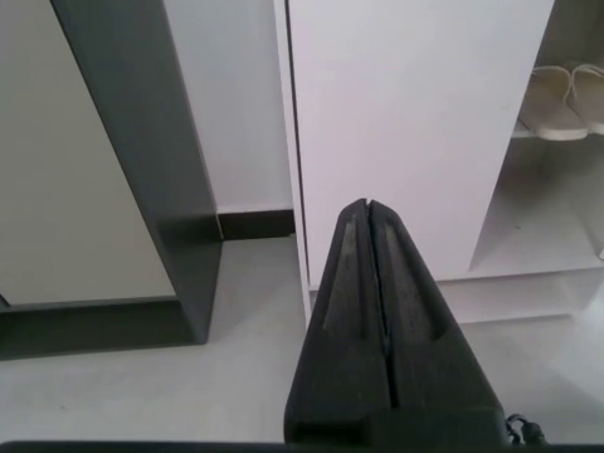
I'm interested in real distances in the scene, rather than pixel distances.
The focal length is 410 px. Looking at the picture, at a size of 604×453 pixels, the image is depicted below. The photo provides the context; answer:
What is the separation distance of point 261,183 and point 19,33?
45.2cm

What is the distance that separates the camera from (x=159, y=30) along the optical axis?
1.828ft

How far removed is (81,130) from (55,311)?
0.386 metres

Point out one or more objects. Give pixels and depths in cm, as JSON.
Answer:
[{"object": "dark grey cabinet", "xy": [135, 139], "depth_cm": 46.2}]

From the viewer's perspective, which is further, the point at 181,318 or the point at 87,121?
the point at 181,318

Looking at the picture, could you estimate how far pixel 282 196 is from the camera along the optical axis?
2.609ft

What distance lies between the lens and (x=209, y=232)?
0.752 metres

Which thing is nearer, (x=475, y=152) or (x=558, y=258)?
(x=475, y=152)

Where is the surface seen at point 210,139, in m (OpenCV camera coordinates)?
(-0.154, -0.149, 0.715)

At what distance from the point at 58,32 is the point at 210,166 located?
39.8 centimetres

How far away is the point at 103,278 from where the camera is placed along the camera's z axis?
559 millimetres

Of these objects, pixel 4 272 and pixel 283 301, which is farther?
pixel 283 301

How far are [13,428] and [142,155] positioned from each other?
444 millimetres

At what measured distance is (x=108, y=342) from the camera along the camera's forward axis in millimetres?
664

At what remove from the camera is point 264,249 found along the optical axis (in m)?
0.817

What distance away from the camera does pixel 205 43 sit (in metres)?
0.613

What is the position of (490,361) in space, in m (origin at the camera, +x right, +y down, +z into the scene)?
(0.299, 0.215, 0.624)

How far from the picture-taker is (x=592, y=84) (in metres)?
0.528
